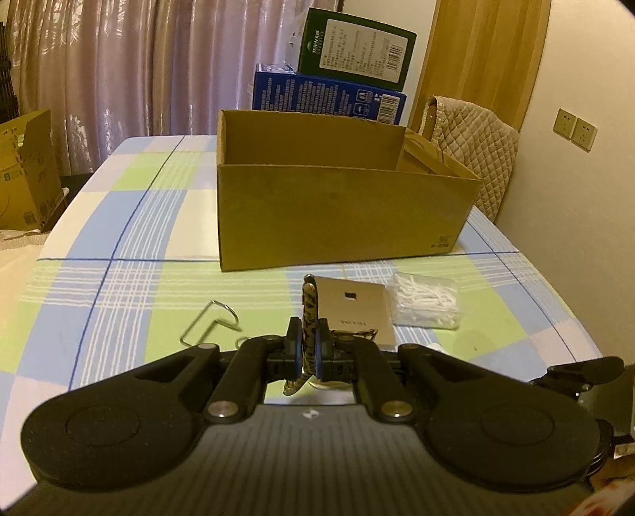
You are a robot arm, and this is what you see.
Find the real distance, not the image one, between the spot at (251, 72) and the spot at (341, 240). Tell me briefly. I'd say 128.8 centimetres.
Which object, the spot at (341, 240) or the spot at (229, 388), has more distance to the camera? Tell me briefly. The spot at (341, 240) sits farther back.
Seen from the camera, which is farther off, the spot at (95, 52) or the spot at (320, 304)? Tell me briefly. The spot at (95, 52) is the more distant one.
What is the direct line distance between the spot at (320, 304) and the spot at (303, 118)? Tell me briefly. Just about 30.0 centimetres.
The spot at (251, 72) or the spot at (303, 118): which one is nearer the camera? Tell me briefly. Pretty sure it's the spot at (303, 118).
